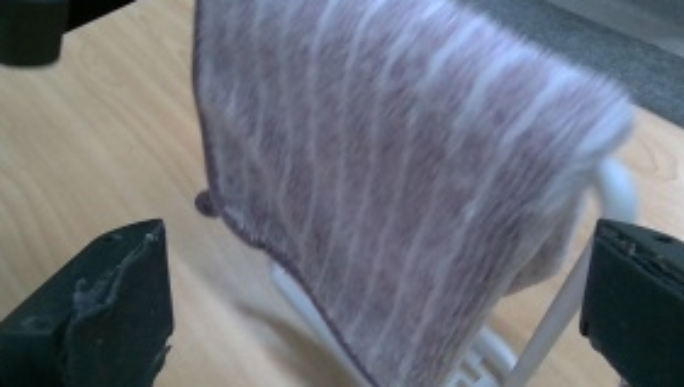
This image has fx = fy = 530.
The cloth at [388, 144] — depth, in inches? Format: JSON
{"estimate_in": 6.1}
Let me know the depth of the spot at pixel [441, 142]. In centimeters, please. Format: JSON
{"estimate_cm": 14.2}
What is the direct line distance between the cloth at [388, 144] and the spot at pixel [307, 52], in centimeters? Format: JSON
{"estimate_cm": 3.9}
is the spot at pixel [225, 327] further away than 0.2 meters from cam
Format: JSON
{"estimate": true}
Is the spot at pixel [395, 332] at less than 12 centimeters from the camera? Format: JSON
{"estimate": false}
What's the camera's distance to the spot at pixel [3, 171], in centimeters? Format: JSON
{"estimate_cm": 37.9}
